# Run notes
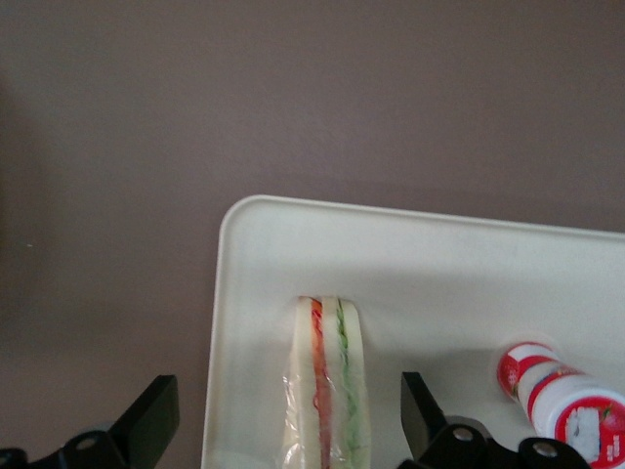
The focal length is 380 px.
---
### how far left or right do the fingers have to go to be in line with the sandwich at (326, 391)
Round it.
0.02 meters to the right

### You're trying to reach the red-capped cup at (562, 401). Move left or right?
Right

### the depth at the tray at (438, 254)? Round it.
0.30 meters

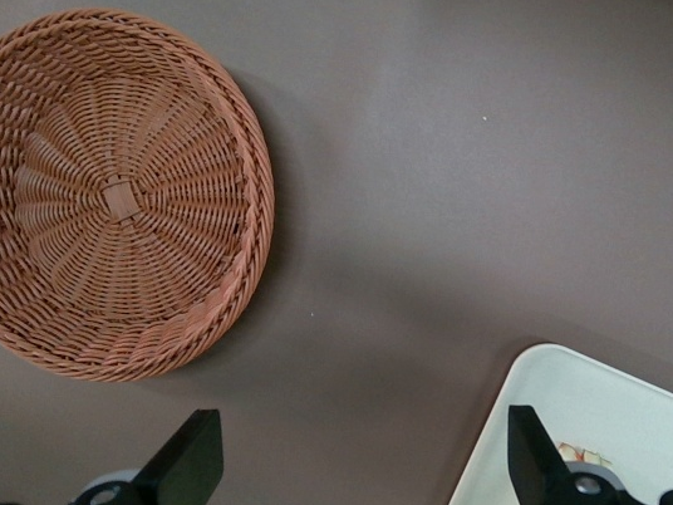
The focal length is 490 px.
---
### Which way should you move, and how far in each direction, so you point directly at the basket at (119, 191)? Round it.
0.23 meters to the left; 0.05 meters up

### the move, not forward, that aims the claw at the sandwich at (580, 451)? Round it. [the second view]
0.17 meters to the right; 0.17 meters down

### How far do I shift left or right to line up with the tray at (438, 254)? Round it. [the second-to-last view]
0.11 meters to the right

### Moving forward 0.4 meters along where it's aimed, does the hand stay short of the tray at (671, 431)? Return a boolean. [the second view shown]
False

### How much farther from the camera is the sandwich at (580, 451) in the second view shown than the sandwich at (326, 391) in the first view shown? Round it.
0.15 meters

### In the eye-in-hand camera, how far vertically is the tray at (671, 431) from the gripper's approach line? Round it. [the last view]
0.15 meters down

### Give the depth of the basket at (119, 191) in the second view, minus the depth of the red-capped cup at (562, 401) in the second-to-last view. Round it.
0.21 meters

